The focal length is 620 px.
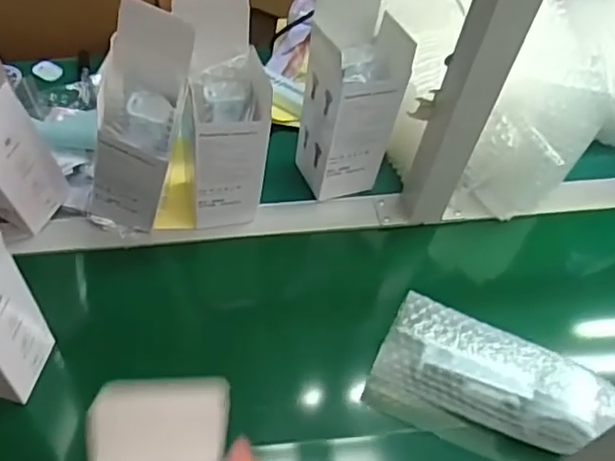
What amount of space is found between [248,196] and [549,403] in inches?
13.58

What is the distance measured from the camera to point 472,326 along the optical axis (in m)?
0.58

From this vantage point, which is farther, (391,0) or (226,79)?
(391,0)

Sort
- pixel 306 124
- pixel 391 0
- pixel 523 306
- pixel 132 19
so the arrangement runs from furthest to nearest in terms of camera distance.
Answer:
1. pixel 523 306
2. pixel 391 0
3. pixel 306 124
4. pixel 132 19

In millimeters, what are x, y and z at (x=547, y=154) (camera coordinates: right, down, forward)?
(235, -75, 667)

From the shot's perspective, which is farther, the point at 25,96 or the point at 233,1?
the point at 25,96

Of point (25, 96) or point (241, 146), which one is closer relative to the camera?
point (241, 146)

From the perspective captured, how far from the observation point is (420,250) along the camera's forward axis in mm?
797

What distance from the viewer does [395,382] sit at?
590mm

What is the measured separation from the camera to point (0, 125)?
53.2 cm

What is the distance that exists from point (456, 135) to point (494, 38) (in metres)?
0.11

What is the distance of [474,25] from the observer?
552 millimetres

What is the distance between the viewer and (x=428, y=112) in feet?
2.11

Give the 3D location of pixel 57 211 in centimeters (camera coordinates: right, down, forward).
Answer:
(-28.0, -2.2, 67.0)

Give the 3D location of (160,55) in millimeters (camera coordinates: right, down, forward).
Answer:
(-127, -151, 531)

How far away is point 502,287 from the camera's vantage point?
3.532ft

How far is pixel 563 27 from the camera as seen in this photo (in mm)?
773

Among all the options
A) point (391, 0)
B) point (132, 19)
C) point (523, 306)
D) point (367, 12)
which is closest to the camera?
point (132, 19)

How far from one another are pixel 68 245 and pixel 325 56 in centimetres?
33.7

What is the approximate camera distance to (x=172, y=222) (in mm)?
703

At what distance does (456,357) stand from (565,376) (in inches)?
3.93

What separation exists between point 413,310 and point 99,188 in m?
0.33

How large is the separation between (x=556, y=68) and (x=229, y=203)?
1.222ft
